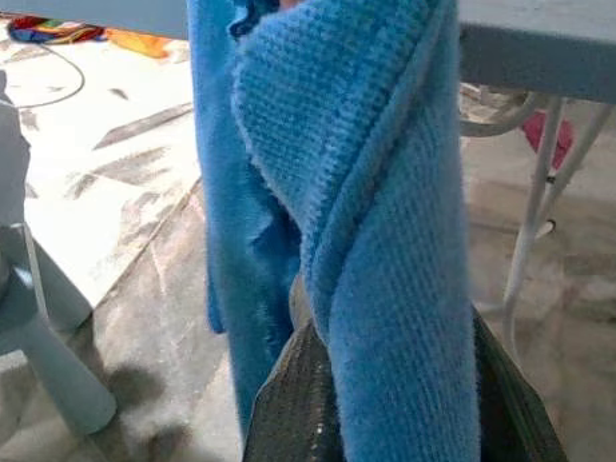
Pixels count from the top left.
Query: Camera-to-point 537,306 range? Roughly is fine.
Result: 1.11 m.
Query: Camera-to-point 143,319 range? Roughly is fine.
Result: 1.13 m.
Query: Camera-to-point 135,347 range? Roughly is fine.
Result: 1.07 m.
Query: Camera-to-point 142,277 range? Roughly is fine.
Result: 1.21 m.
Query: Camera-to-point 19,459 range? Roughly is fine.
Result: 0.92 m.
